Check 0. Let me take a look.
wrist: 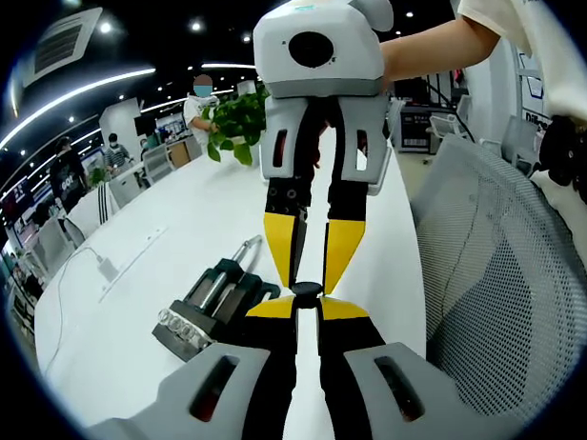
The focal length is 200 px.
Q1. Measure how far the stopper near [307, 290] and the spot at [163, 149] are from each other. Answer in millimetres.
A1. Roughly 3520 millimetres.

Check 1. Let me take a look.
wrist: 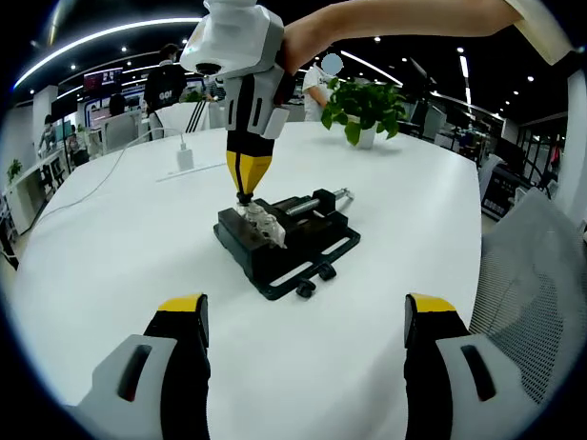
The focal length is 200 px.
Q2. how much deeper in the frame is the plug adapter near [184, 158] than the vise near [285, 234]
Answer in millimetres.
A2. My estimate is 219 millimetres.

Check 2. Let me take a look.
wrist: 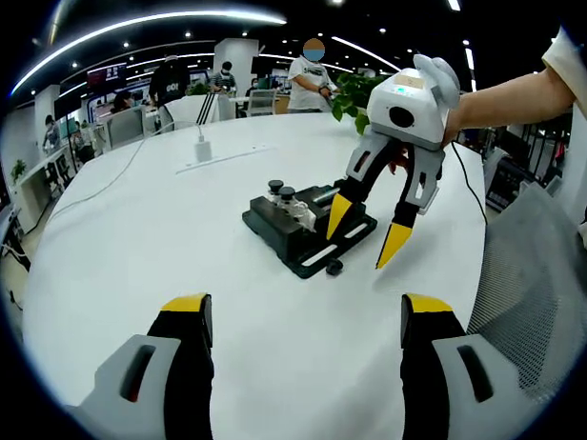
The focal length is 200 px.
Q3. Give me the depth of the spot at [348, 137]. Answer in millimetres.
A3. Around 753 millimetres.

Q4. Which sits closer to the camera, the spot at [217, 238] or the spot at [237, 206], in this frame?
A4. The spot at [217, 238] is nearer.

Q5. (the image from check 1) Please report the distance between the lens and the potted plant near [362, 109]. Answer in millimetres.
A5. It's about 636 millimetres away.

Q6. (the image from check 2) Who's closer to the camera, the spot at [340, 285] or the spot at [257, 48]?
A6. Pretty sure it's the spot at [340, 285].

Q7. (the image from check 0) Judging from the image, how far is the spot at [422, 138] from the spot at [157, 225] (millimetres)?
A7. Around 2719 millimetres.

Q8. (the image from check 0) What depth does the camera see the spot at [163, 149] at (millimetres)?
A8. The spot at [163, 149] sits about 2658 millimetres away.

